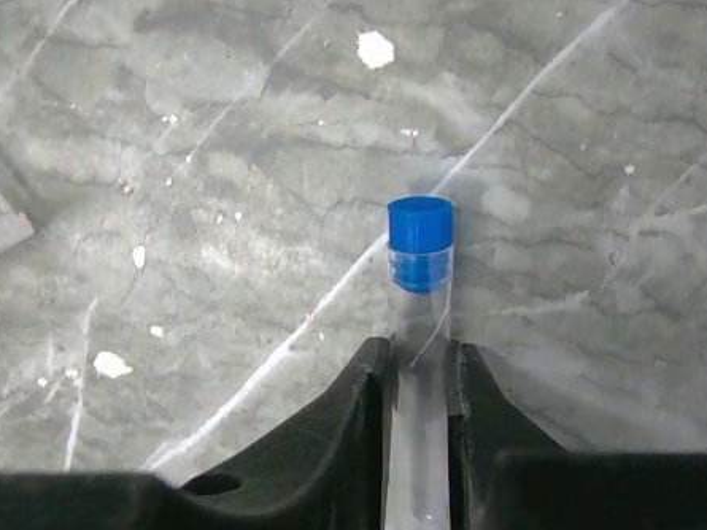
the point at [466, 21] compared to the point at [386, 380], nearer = the point at [466, 21]
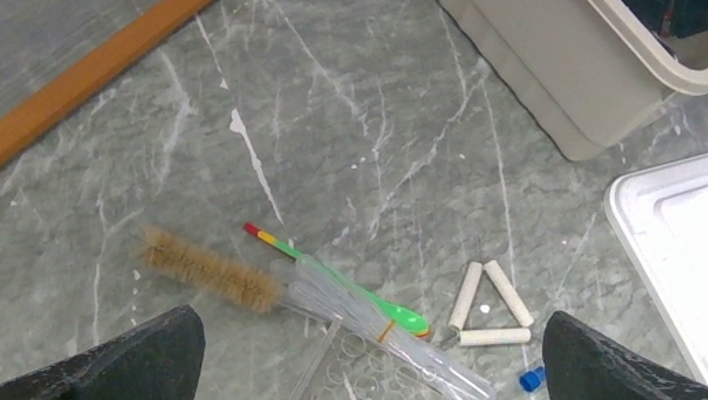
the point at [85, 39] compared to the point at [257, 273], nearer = the point at [257, 273]
